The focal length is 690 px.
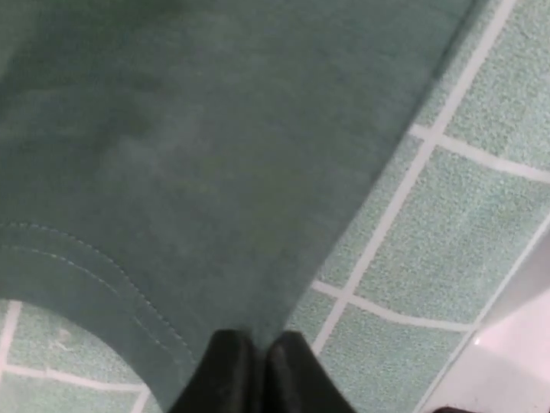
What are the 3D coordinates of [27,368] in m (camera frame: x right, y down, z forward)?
(-0.065, 0.043, 0.179)

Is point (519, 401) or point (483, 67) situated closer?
point (483, 67)

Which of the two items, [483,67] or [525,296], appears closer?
[483,67]

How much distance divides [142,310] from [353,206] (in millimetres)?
57

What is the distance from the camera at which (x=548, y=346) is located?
0.21m

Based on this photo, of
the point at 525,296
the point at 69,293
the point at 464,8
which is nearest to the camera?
the point at 464,8

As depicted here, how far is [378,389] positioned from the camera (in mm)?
197

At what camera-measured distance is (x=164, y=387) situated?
178 mm

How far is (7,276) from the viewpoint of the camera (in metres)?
0.16

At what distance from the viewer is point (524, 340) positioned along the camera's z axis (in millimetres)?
208

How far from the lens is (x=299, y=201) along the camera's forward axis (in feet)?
0.51

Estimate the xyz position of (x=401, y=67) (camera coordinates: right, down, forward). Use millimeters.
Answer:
(26, -29, 146)

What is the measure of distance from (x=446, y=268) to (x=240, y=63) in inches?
2.98

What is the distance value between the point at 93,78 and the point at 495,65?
3.34 inches

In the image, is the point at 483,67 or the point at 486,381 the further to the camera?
the point at 486,381

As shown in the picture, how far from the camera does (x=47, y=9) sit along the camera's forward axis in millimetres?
133

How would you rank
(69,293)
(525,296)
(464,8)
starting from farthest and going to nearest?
1. (525,296)
2. (69,293)
3. (464,8)

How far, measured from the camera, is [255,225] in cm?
15.7

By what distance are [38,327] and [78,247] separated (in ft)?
0.09

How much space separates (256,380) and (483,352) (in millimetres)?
121

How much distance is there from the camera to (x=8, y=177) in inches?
5.95

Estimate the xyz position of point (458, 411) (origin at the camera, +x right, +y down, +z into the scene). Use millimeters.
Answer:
(55, 61, 210)

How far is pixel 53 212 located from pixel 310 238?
0.06 metres
